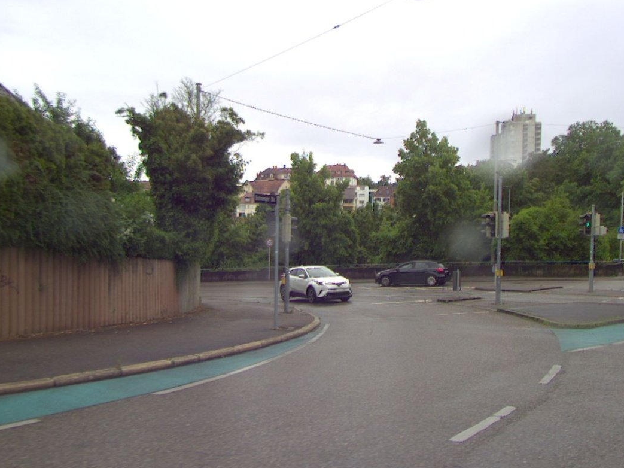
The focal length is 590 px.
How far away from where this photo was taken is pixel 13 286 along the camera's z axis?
10546 millimetres

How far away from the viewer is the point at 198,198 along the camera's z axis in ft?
55.7

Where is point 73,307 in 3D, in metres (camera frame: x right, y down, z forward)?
(-4.96, 1.48, 11.99)

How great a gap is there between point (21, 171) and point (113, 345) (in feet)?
11.0

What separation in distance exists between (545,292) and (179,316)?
14.5 m

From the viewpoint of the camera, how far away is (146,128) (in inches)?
636

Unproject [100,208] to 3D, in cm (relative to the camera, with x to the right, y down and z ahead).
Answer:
(-435, -50, 1196)

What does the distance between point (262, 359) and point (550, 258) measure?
30885 mm

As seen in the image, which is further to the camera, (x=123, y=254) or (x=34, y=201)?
(x=123, y=254)

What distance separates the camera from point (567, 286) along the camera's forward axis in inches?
981

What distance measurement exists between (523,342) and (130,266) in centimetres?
900

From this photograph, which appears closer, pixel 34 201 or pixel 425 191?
pixel 34 201

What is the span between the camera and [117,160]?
24.2 m

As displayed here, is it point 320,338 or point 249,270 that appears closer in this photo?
point 320,338

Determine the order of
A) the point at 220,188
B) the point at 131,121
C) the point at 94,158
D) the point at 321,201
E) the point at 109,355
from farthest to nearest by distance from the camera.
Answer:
the point at 321,201, the point at 220,188, the point at 131,121, the point at 94,158, the point at 109,355

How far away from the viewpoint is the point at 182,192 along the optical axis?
16326 millimetres

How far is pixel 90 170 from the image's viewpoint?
12125 millimetres

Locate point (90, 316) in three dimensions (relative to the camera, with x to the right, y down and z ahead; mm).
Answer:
(-4831, 1726, 12539)

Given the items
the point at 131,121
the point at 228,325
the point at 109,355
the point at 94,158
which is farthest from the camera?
the point at 131,121

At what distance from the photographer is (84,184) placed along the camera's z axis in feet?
39.2

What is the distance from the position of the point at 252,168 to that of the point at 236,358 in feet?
16.1

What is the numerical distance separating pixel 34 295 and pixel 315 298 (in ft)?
48.2

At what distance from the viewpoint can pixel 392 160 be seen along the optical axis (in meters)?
41.3
